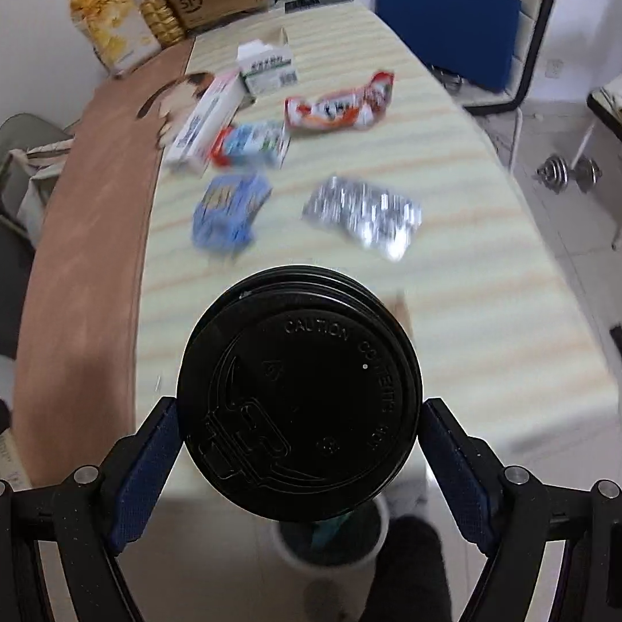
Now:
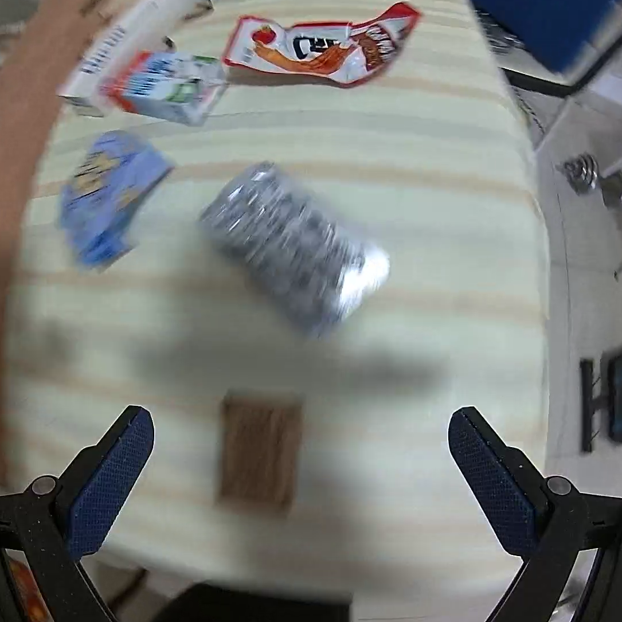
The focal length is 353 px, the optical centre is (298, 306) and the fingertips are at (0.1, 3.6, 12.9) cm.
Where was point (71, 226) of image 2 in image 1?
[212, 228]
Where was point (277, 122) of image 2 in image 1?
[328, 156]
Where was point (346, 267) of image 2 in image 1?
[400, 214]
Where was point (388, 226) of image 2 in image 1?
[415, 190]
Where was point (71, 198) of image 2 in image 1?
[206, 213]
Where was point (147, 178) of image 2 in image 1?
[261, 194]
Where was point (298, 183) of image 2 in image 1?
[356, 179]
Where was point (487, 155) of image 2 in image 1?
[455, 143]
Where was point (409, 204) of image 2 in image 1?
[422, 177]
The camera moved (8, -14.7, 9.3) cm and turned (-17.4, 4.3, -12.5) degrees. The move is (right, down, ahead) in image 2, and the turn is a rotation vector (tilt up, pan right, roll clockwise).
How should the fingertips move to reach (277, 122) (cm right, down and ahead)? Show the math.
Same point in image 1: (328, 156)
Lens distortion: significant, but it mostly cancels in the depth
Corrected for the turn = (328, 156) rotated by (17.4, -4.3, 12.5) degrees = (356, 18)
Shift in y = 18 - 122 = -104 px
Pixels from centre = 18 - 306 = -288 px
Depth = (focal length * move down - pixels from centre * move ahead) / shift = (353 * (-14.7) - (-288) * 9.3) / (-104) = (-5189.1 - (-2678.4)) / (-104) = -2510.7 / (-104) = 24.1 cm
Right of the camera ~ -1.6 cm
Down from the camera ~ -13.9 cm
Offset = (right, down, depth) - fingertips = (-1.6, -13.9, 24.1) - (0.1, 3.6, 12.9) = (-1.7, -17.5, 11.2) cm
Would closing now pinch that exact spot? no
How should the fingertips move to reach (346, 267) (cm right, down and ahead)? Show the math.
Same point in image 1: (400, 214)
Lens distortion: small
Corrected for the turn = (400, 214) rotated by (17.4, -4.3, 12.5) degrees = (414, 116)
Shift in y = 116 - 267 = -151 px
Pixels from centre = 116 - 306 = -190 px
Depth = (focal length * move down - pixels from centre * move ahead) / shift = (353 * (-14.7) - (-190) * 9.3) / (-151) = (-5189.1 - (-1767)) / (-151) = -3422.1 / (-151) = 22.7 cm
Right of the camera = (x - centre x) * depth / focal length = (346 - 298) * 22.7 / 353 = 3.1 cm
Down from the camera = (y - centre y) * depth / focal length = (267 - 306) * 22.7 / 353 = -2.5 cm
Offset = (right, down, depth) - fingertips = (3.1, -2.5, 22.7) - (0.1, 3.6, 12.9) = (3.0, -6.1, 9.8) cm
Would closing now pinch that exact spot? no
